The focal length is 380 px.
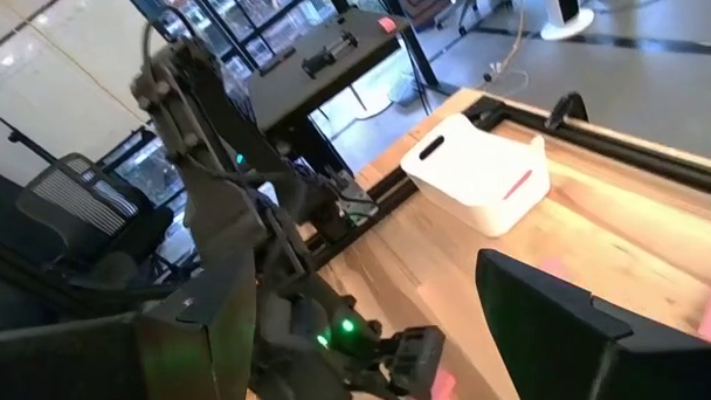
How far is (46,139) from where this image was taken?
106.17 inches

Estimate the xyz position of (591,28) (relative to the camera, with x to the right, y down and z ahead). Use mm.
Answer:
(1388, -1010, 2212)

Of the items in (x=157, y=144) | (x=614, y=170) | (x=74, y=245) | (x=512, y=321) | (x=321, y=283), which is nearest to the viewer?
(x=512, y=321)

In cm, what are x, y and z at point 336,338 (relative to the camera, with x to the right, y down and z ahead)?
(-1.8, 12.7, 34.8)

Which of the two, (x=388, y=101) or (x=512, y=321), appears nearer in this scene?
(x=512, y=321)

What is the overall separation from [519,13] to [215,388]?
3.29 meters

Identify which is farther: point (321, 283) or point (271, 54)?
point (271, 54)

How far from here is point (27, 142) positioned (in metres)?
2.65

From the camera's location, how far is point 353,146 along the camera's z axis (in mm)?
2729

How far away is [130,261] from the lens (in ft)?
6.20

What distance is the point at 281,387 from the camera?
260 mm

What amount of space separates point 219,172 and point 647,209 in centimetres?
47.1

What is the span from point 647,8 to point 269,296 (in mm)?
2679

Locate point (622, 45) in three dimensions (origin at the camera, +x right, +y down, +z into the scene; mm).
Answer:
(1402, -814, 1969)

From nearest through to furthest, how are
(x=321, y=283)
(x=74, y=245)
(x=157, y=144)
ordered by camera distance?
(x=321, y=283), (x=74, y=245), (x=157, y=144)

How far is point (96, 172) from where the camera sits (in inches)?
94.82

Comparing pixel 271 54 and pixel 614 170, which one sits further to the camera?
pixel 271 54

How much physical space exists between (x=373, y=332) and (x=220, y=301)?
1.080ft

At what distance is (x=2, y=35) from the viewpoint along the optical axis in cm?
243.3

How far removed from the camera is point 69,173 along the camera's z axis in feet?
7.53

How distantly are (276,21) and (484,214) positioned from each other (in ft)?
10.63

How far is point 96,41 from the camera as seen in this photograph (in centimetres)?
257.5

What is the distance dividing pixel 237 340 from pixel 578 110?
656 millimetres
